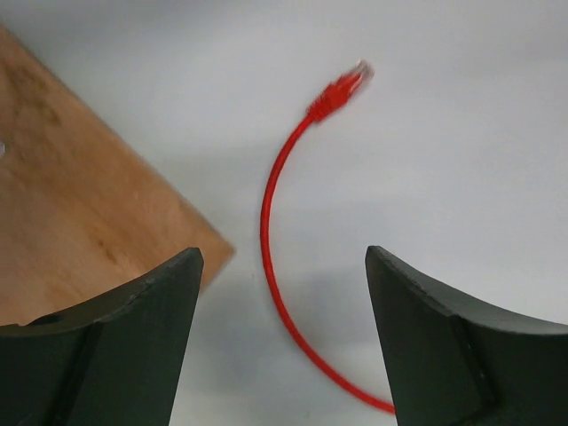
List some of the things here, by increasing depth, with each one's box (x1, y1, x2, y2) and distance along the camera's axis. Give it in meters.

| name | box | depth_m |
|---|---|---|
| red ethernet cable | [260, 61, 395, 414] | 0.201 |
| brown wooden board | [0, 27, 233, 325] | 0.224 |

